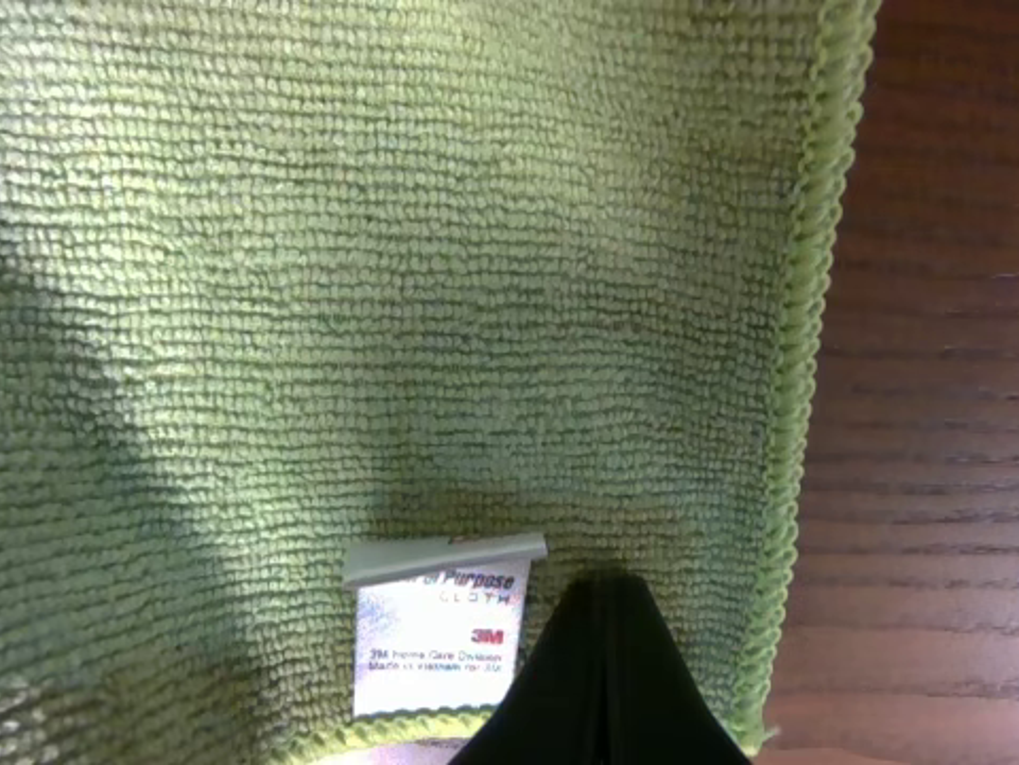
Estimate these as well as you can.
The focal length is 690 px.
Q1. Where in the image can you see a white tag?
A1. (442, 625)

